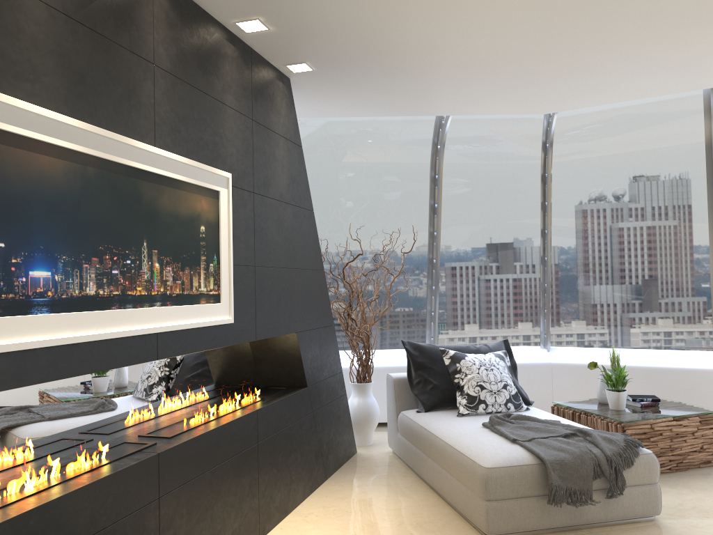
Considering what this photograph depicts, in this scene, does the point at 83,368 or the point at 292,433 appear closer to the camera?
the point at 83,368

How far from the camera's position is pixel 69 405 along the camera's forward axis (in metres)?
2.70

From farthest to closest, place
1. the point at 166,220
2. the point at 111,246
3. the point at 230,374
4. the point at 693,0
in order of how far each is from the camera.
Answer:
the point at 230,374 → the point at 693,0 → the point at 166,220 → the point at 111,246

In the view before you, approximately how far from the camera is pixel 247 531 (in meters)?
3.44

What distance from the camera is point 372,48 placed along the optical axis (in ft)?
12.3

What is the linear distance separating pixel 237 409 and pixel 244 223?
42.5 inches

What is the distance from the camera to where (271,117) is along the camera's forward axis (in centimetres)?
392

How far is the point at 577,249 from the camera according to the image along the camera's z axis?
21.5ft

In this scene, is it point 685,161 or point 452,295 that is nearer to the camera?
point 685,161

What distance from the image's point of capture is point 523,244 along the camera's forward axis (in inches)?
263

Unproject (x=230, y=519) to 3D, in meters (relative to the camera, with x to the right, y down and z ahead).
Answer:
(-0.66, 1.33, 3.27)

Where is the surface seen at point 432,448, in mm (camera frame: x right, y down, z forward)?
(531, 1275, 4341)

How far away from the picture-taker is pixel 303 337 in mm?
4336

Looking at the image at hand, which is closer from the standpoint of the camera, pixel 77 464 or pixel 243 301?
pixel 77 464

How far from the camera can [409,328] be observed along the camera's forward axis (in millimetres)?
6880

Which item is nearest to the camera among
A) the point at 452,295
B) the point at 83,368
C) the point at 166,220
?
the point at 83,368

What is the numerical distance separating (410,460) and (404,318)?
2.22 meters

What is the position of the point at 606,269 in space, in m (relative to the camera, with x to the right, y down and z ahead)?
(2.62, 0.02, 6.46)

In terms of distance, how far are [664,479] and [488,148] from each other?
3452 millimetres

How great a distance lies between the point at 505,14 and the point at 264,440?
2.77 meters

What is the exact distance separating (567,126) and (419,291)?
227cm

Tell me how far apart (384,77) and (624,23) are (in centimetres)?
154

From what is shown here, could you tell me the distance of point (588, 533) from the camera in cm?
358
